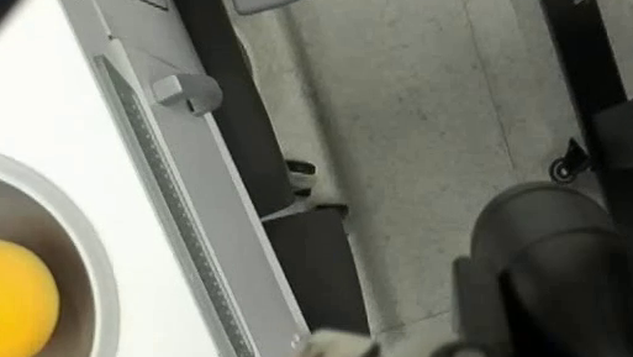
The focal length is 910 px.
depth of the point at x=560, y=171 (mm): 1294
depth of the point at x=629, y=135 (mm): 1055
depth of the point at x=47, y=239 (mm): 456
depth of the point at x=249, y=104 (mm): 874
depth of the point at x=32, y=225 (mm): 456
depth of the point at x=434, y=151 (mm): 1340
the point at x=417, y=203 distance from viewpoint (mm): 1342
